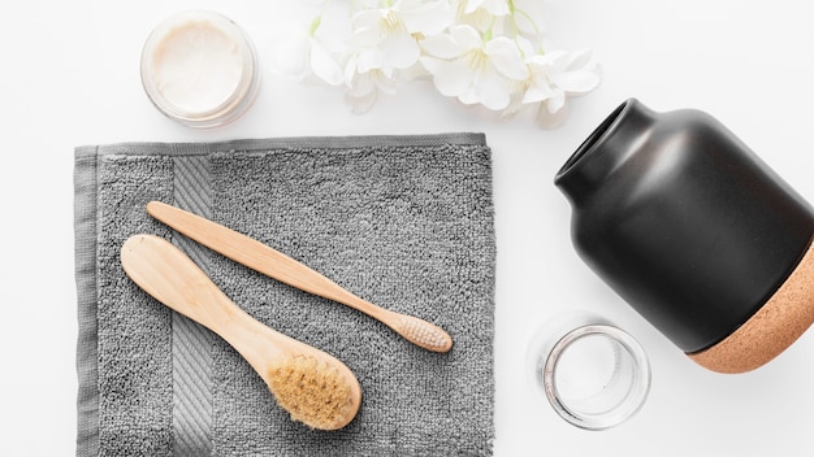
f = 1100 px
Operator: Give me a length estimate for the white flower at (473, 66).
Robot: approximately 6.0 cm
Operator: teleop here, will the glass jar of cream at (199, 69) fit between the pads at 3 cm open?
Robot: no
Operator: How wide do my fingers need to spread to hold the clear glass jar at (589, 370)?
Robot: approximately 6.0 cm
